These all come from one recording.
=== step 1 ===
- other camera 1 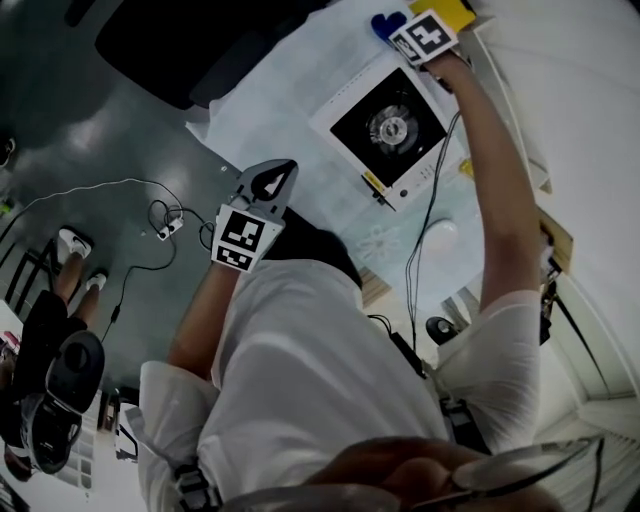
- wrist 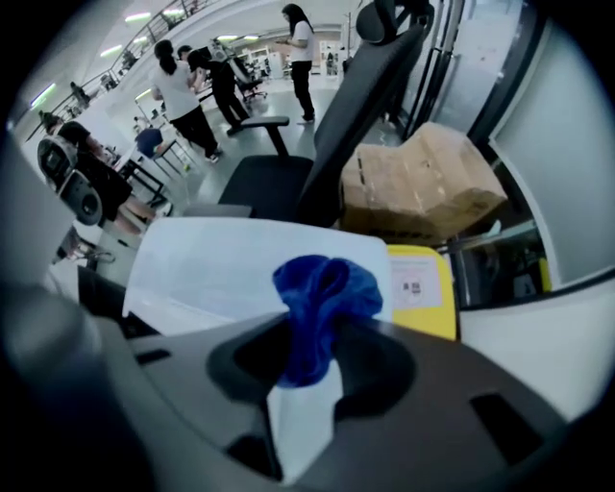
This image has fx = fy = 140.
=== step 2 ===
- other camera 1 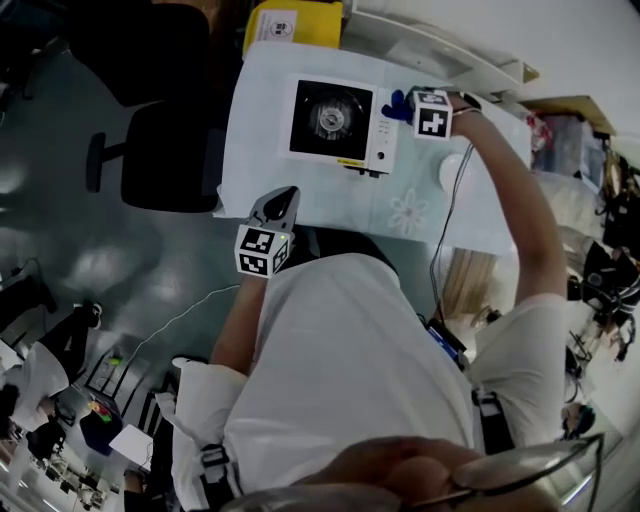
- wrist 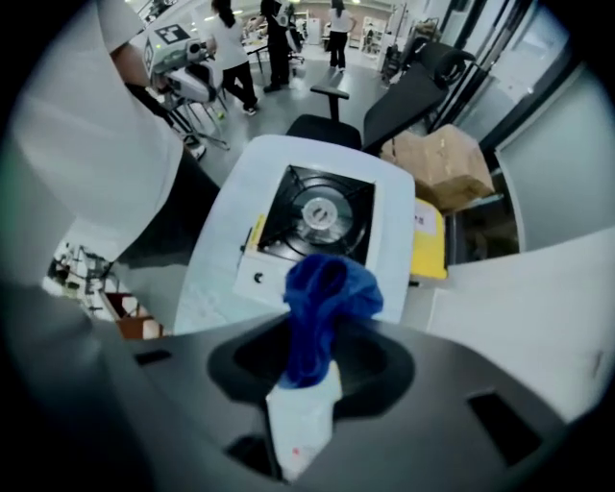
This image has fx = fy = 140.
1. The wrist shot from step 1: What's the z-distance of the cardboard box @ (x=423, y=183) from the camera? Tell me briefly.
Around 541 mm.
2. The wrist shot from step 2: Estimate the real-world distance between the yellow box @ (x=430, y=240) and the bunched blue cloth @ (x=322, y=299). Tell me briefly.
That's roughly 699 mm.
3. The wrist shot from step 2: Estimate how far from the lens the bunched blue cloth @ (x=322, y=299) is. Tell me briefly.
Maybe 97 mm.
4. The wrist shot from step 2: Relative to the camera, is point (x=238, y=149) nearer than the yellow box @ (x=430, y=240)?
No
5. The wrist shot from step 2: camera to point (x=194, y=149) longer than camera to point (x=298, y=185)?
Yes
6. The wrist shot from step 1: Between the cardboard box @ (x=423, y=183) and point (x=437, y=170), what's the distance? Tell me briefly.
The distance is about 88 mm.
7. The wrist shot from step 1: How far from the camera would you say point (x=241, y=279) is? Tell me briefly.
Close to 211 mm.
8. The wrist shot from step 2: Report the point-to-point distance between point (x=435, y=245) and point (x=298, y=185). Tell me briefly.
Best guess: 667 mm.
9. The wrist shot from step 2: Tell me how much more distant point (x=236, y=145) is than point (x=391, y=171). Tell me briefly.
999 mm behind.
